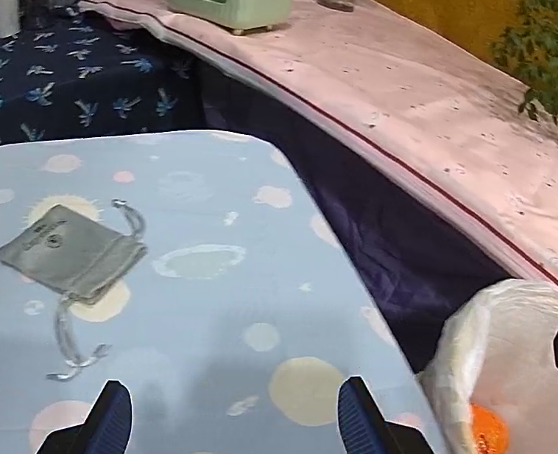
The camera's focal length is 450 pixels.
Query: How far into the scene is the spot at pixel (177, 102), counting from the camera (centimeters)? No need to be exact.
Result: roughly 81 centimeters
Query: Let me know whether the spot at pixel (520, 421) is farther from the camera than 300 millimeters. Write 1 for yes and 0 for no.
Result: 1
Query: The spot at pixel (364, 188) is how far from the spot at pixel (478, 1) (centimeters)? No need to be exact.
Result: roughly 65 centimeters
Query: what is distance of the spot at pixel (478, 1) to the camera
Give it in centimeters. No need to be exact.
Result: roughly 93 centimeters
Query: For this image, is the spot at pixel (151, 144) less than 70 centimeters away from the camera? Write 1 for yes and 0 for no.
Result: 1
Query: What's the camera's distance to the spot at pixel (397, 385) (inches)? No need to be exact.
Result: roughly 11 inches
